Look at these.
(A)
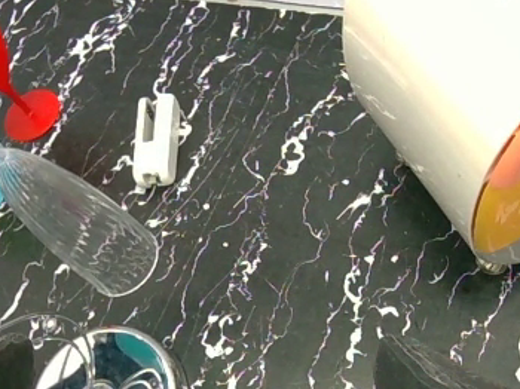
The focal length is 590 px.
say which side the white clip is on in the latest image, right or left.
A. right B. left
B
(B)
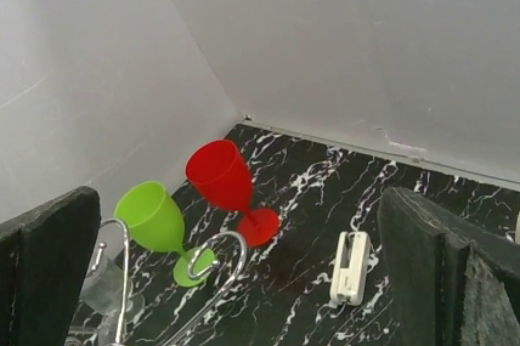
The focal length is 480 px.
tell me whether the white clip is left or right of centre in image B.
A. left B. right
B
